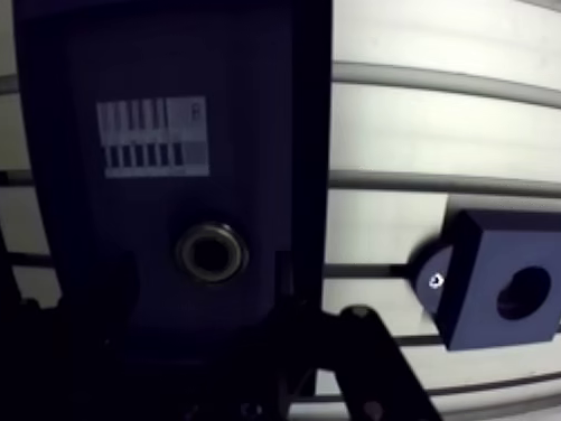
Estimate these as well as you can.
The depth of the surface at (228, 24) is 16.3 centimetres.
Between the surface at (365, 272) and the surface at (348, 49), the lens is nearest to the surface at (348, 49).
The surface at (348, 49) and the surface at (228, 24) sit about 5.2 centimetres from each other.
